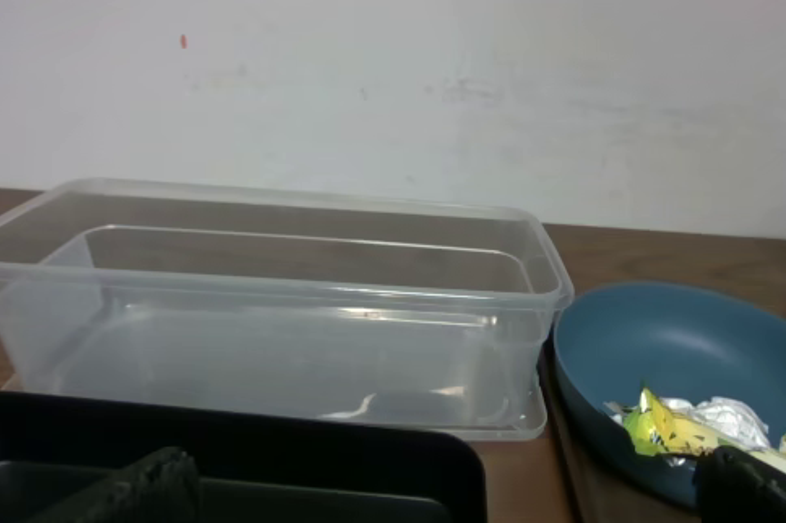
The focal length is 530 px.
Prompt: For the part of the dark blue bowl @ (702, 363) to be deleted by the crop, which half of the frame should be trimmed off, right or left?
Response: right

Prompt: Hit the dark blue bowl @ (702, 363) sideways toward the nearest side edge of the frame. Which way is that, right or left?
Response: right

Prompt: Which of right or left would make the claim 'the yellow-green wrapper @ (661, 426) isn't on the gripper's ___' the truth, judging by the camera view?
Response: left

